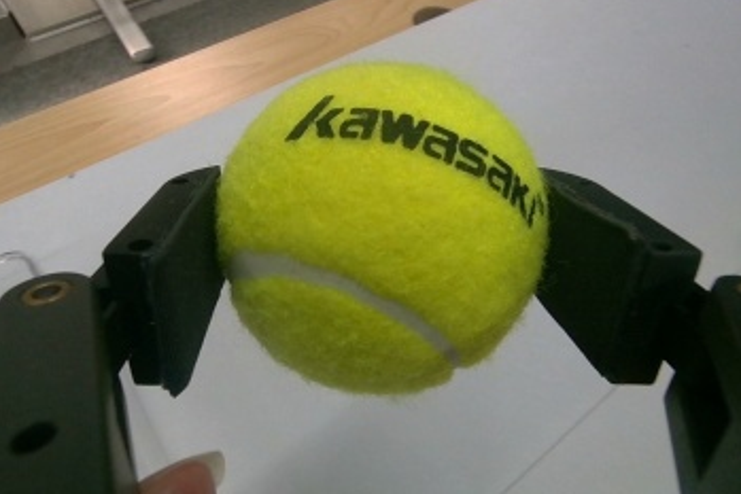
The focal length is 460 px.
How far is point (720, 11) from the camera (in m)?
0.438
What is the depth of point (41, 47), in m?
1.410
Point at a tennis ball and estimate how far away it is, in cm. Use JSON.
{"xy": [381, 191], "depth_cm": 7.7}
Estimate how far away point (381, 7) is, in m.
0.452
